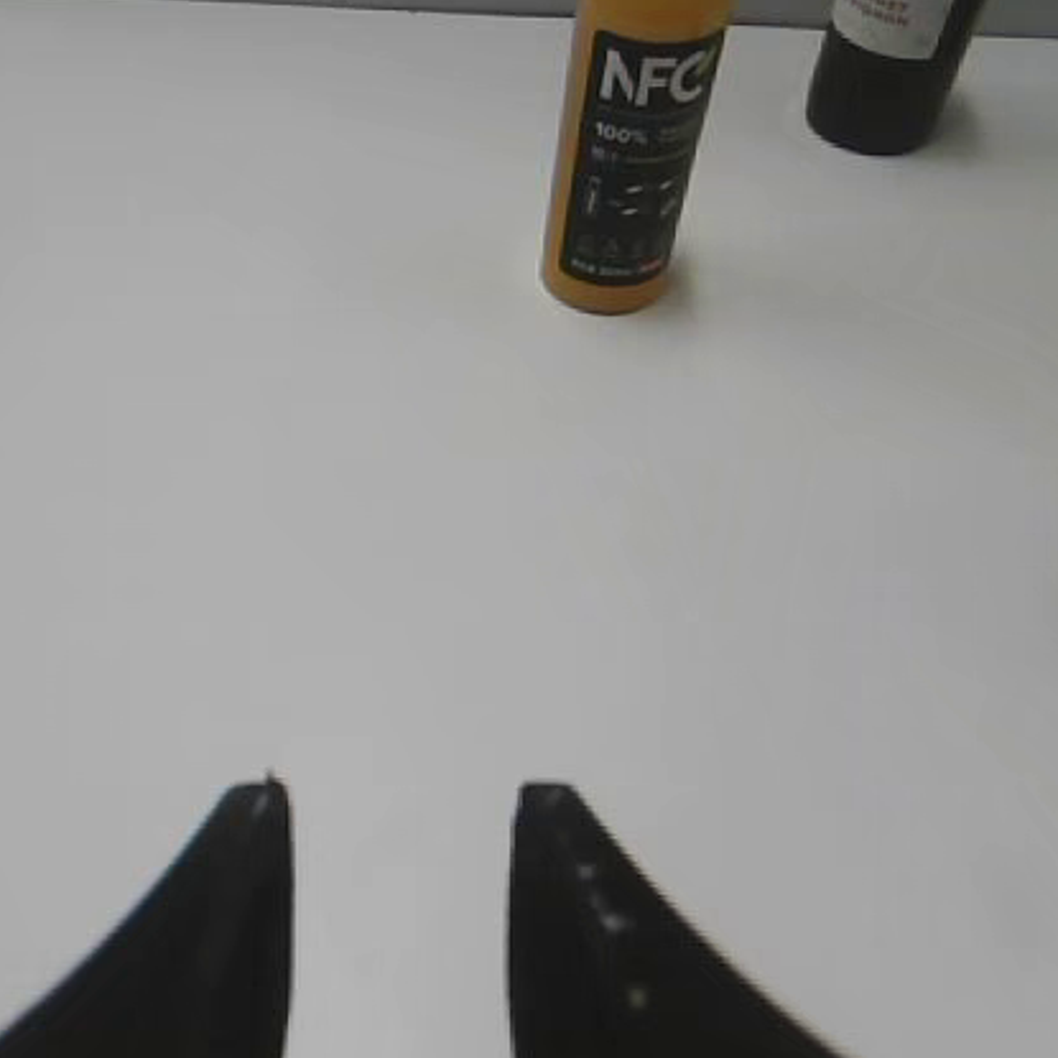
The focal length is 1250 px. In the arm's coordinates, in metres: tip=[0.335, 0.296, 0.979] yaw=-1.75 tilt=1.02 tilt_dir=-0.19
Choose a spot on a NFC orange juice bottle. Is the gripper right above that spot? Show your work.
NFC orange juice bottle: at (646, 44)
Going straight down, the gripper lands: below the image
Error right in the image ≈ 0.087 m
Error up in the image ≈ 0.347 m
Image right, in the arm's axes = (cos(yaw), sin(yaw)) = (cos(-1.75), sin(-1.75)) = (-0.178, -0.984)
Image up, in the arm's axes = (-sin(yaw), cos(yaw)) = (0.984, -0.178)
Move = error right · image right + error up · image up = 0.087 · (-0.178, -0.984) + 0.347 · (0.984, -0.178) = (0.326, -0.147) m
Goal = tip + move = (0.335, 0.296) + (0.326, -0.147) = (0.661, 0.149) m
Length of the move = √(0.326² + (-0.147)²) = 0.358 m
Lined up (within 0.02 m)? 0.358 ≥ 0.02, so no
